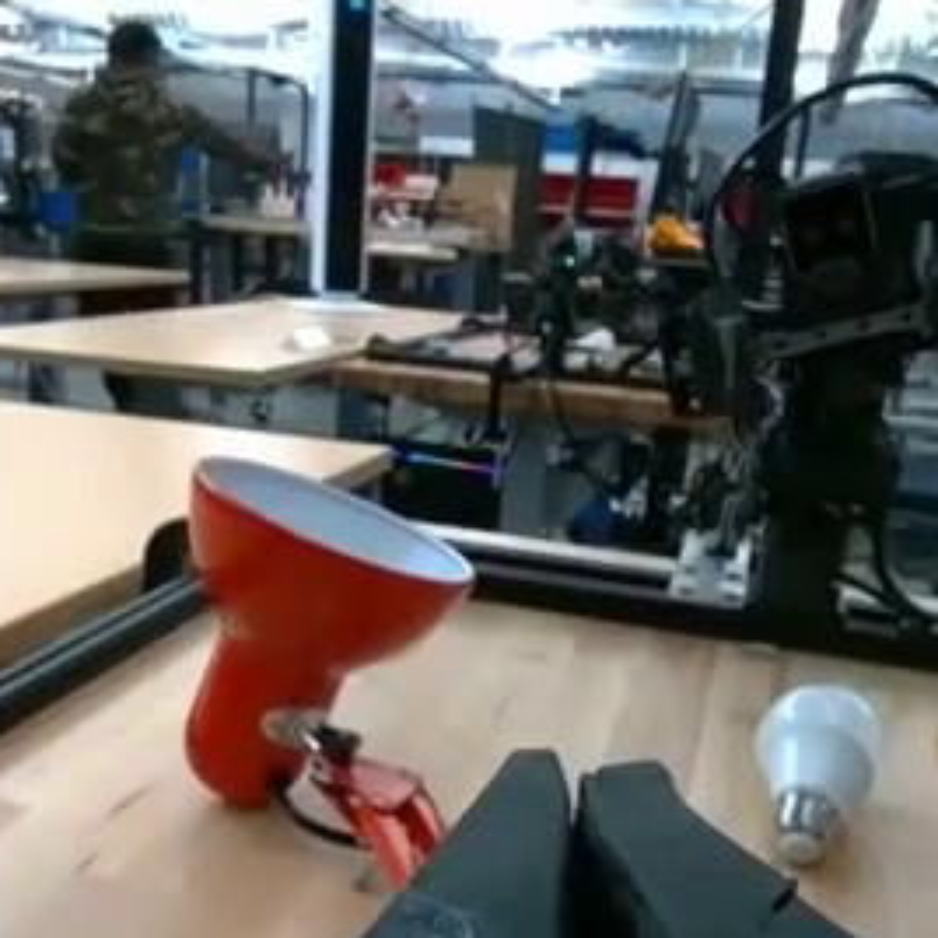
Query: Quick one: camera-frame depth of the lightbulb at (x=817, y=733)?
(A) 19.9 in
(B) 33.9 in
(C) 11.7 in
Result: (A) 19.9 in
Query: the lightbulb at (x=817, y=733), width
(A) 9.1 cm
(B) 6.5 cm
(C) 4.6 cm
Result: (C) 4.6 cm
